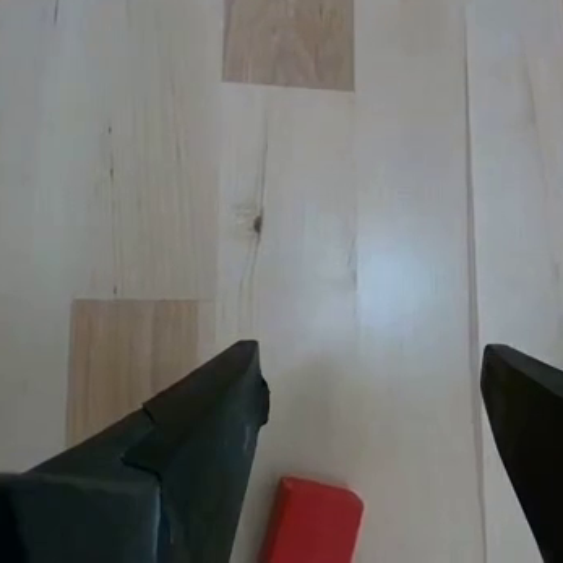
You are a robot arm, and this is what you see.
### Lateral offset, tool tip to the small red block at x=317, y=508? Reply in plain English.
1.4 centimeters left, roughly.

### Along the tool's pointing axis, how far past the tip is the small red block at x=317, y=508? Reply in plain English.
2.3 centimeters more.

